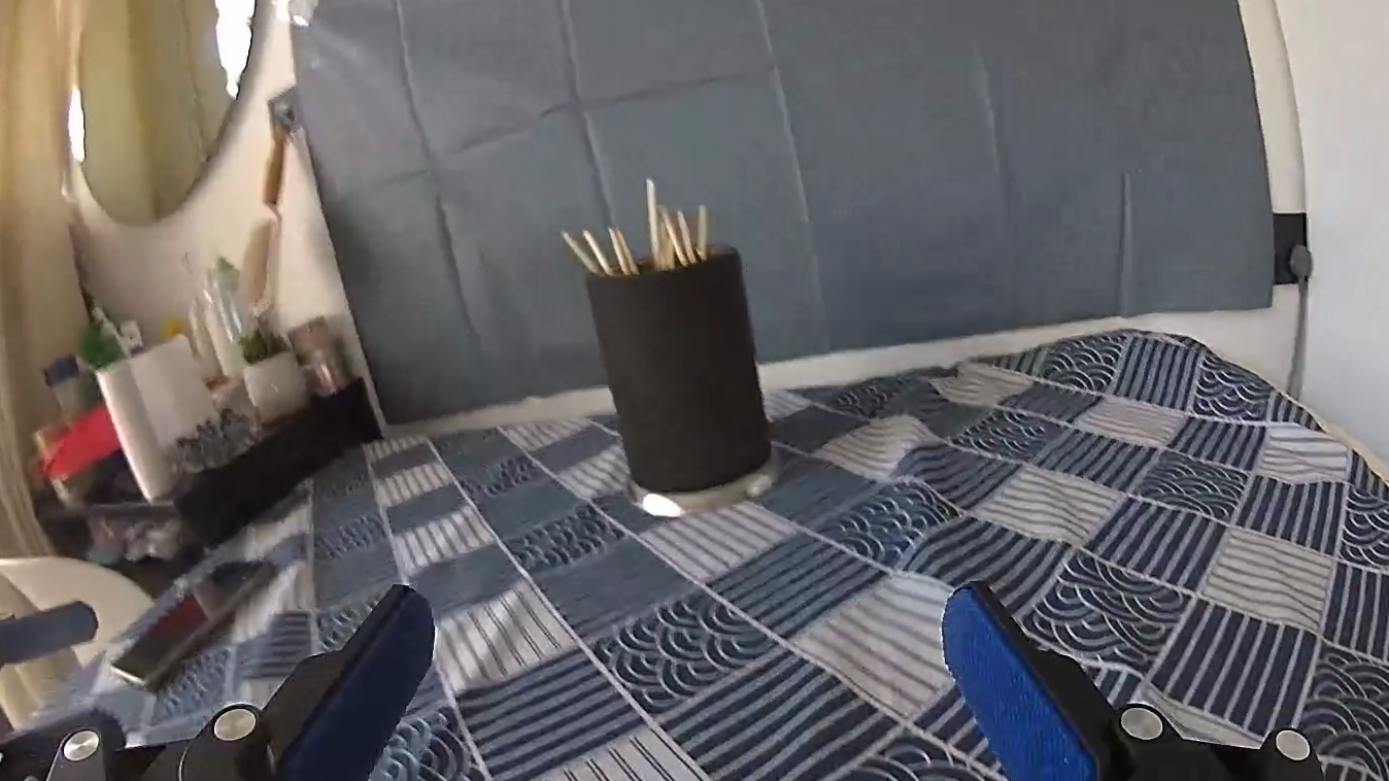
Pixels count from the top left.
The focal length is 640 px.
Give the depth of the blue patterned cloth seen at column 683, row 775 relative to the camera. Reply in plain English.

The camera is separated from the blue patterned cloth seen at column 683, row 775 by 21.9cm.

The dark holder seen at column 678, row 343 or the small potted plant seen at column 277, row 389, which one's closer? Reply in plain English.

Between the dark holder seen at column 678, row 343 and the small potted plant seen at column 277, row 389, the nearer to the camera turns out to be the dark holder.

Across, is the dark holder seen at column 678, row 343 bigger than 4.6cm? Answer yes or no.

yes

